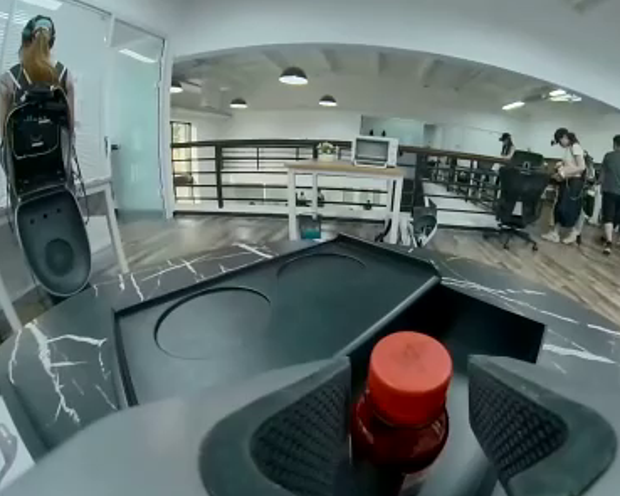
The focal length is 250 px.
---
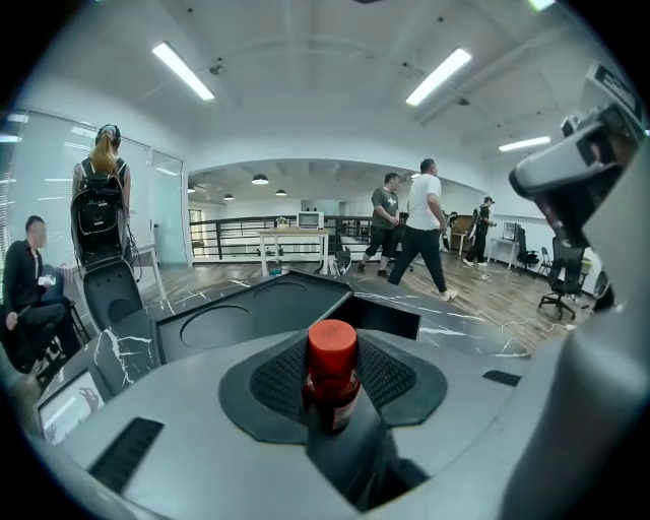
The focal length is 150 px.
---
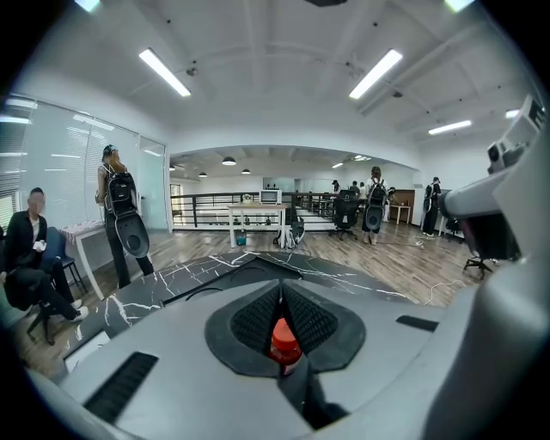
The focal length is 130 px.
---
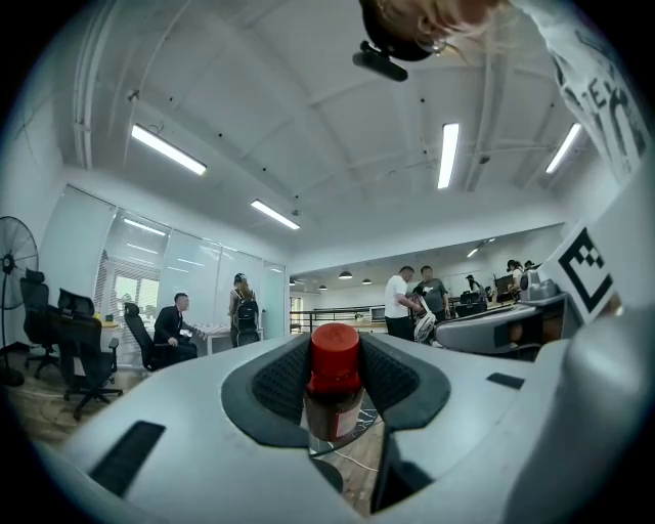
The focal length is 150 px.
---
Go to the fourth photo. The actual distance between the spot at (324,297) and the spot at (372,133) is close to 5.4 m.
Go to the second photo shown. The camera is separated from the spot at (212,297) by 0.3 m.
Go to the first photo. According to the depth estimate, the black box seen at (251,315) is 0.2 m from the camera.
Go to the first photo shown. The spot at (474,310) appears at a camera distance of 0.2 m.
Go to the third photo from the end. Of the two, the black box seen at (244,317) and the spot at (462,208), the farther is the spot at (462,208).
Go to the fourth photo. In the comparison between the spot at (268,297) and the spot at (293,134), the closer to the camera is the spot at (293,134).
